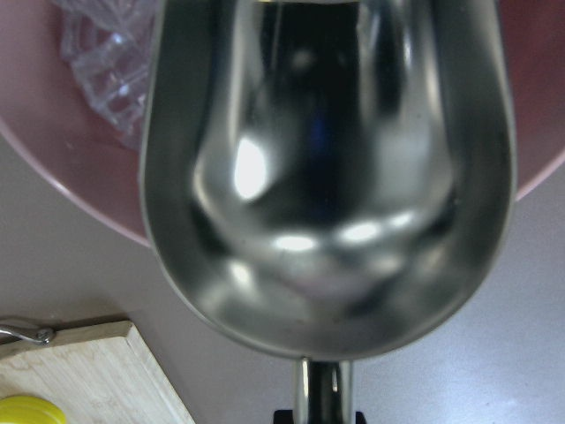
(1) The scoop near 327,177 — depth? Tell me briefly.
Solution: Estimated at 119 mm.
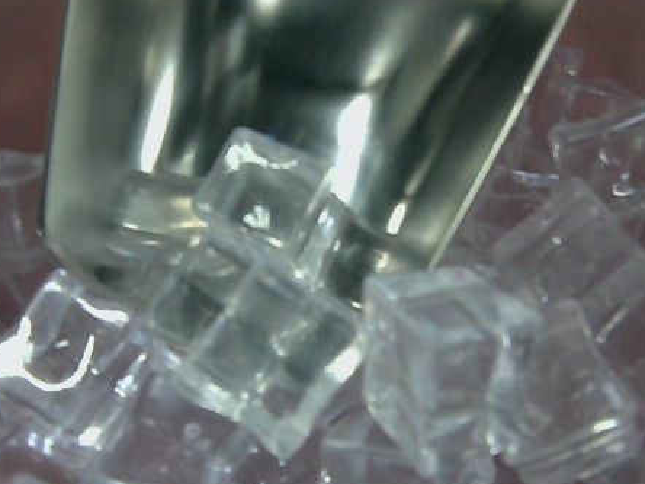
(2) The scoop near 320,47 — depth? Tell me briefly.
Solution: Estimated at 149 mm.
